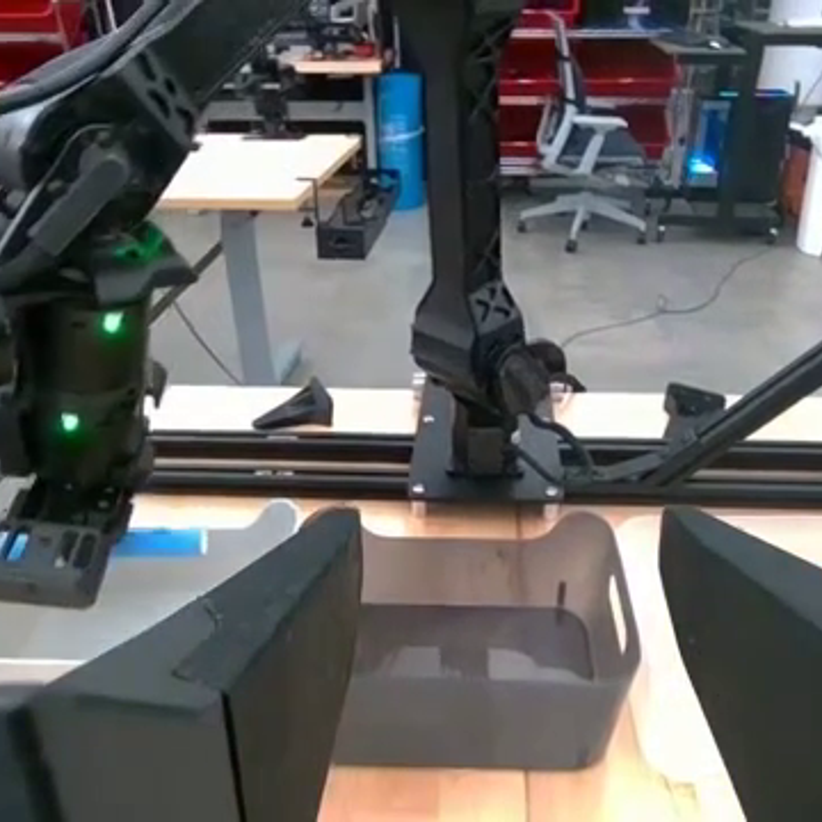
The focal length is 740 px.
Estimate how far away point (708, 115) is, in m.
3.558
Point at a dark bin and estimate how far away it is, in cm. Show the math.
Position in the image: (480, 640)
Edges: (484, 767), (490, 536)
Size in the image = √((490 − 484)² + (767 − 536)²) = 231 px
True size ≈ 14.7 cm
Depth = focal length × true size ÷ size in the image = 740 × 14.7 ÷ 231 = 47.1 cm
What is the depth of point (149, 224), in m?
0.336
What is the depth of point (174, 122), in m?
0.321
